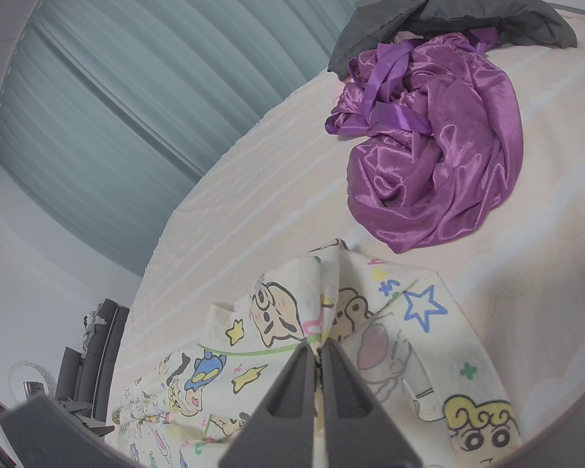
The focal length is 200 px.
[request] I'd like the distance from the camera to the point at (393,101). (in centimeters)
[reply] 17.9 centimeters
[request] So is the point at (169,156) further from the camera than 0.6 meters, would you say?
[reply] Yes
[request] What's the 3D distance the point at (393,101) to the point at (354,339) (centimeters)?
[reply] 23.5 centimeters
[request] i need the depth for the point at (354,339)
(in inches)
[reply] 4.2 inches
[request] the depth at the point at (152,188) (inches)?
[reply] 57.2 inches
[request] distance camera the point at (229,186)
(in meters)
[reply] 0.536 meters
